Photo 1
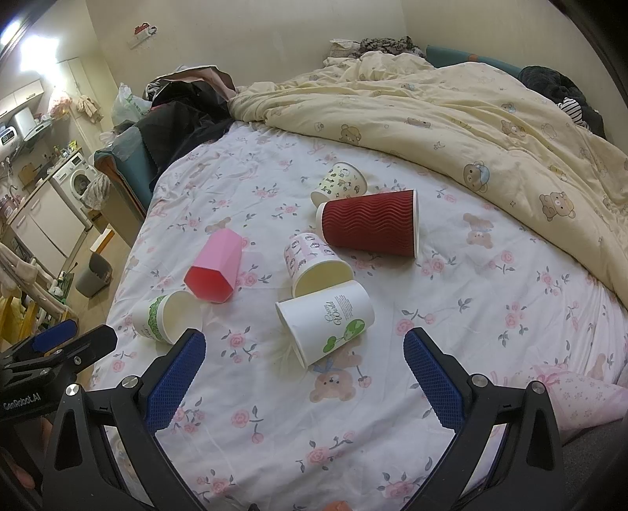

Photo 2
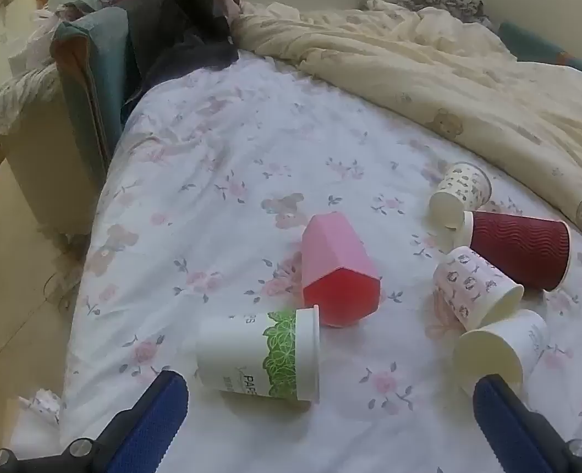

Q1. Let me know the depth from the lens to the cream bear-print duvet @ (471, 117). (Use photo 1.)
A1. about 39.8 cm

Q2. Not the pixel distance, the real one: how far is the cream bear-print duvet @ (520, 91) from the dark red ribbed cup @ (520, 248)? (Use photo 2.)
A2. about 65.7 cm

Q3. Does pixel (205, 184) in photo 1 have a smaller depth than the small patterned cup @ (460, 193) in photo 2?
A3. no

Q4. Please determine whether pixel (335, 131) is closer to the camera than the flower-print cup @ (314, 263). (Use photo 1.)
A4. no

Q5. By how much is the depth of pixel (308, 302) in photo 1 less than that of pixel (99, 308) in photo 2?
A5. 4.6 cm

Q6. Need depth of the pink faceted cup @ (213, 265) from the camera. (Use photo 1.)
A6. about 27.6 cm

